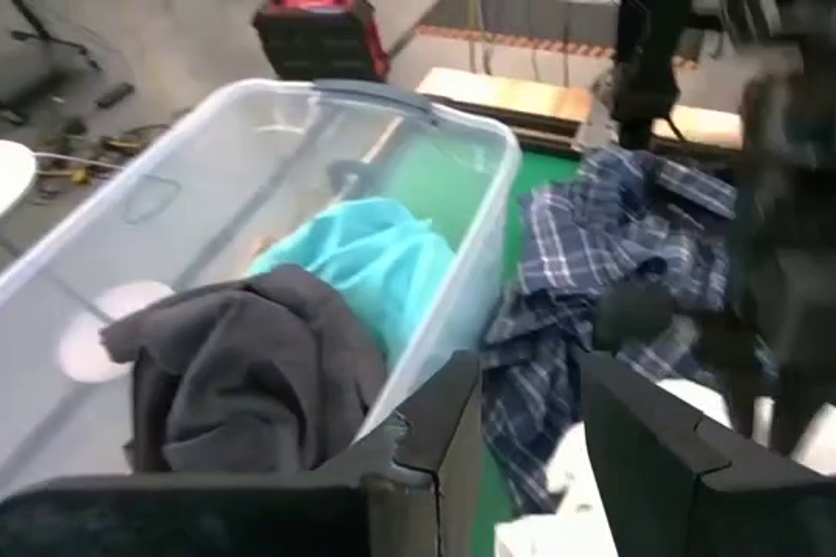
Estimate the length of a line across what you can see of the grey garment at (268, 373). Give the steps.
True size: about 18.6 cm
Edge pixels: (132, 405), (378, 348)
Size in the image = sqrt((378 - 132)^2 + (405 - 348)^2) = 253 px
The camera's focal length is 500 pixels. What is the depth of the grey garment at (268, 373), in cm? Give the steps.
Depth = focal length * true size / size in the image = 500 * 18.6 / 253 = 36.8 cm
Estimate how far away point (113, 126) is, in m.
2.495
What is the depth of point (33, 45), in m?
2.864
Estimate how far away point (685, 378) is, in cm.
46.4
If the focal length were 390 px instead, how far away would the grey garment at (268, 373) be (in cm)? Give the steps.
Depth = focal length * true size / size in the image = 390 * 18.6 / 253 = 28.7 cm
